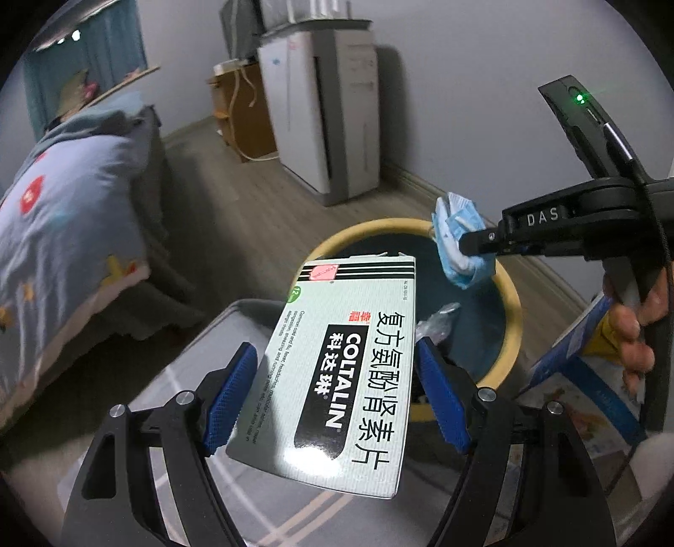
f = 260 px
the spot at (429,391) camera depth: 3.7 inches
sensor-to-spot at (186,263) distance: 28.5 inches
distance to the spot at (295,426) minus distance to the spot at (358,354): -0.8 inches
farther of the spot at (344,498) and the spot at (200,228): the spot at (200,228)
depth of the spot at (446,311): 14.7 inches
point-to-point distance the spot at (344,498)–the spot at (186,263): 30.5 inches
